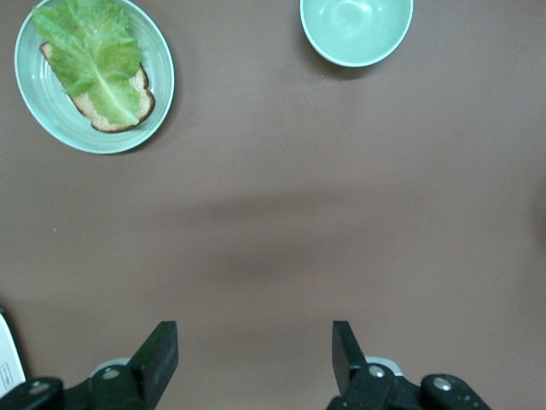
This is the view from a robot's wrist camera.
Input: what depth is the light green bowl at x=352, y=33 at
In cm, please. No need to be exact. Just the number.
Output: 43
